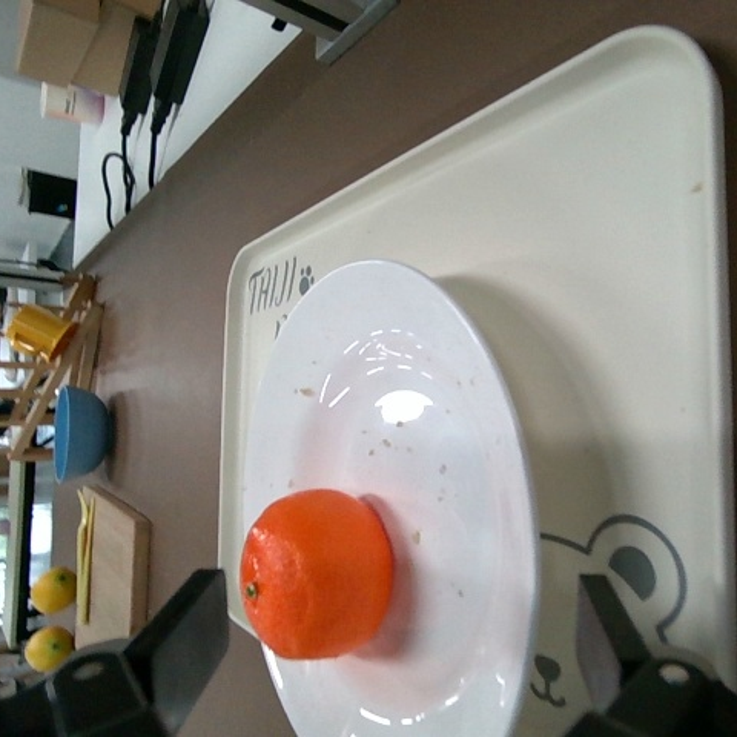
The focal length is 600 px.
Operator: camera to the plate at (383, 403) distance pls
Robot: Depth: 11.9 in.
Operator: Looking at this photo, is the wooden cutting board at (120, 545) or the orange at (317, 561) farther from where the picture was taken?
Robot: The wooden cutting board is further away.
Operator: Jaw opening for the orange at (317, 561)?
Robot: Somewhere near 2.6 in.
